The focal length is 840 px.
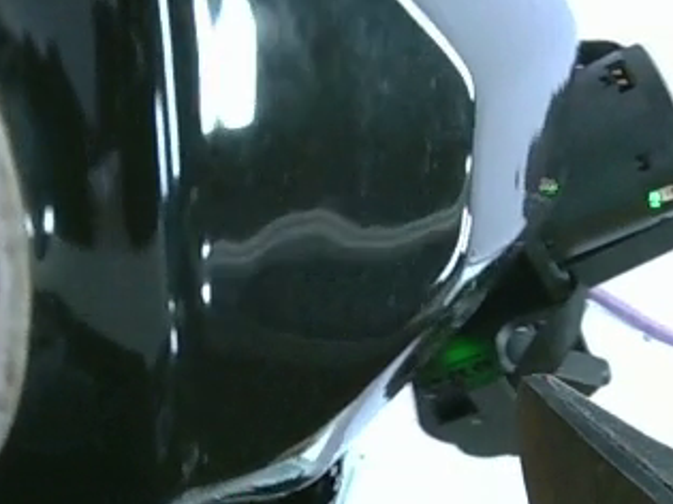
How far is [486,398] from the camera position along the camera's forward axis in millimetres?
303

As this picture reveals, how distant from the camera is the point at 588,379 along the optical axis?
1.049 feet

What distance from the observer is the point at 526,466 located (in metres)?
0.135

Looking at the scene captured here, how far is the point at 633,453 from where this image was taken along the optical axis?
101mm

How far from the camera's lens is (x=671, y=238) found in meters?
0.278

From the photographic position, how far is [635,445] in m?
0.104
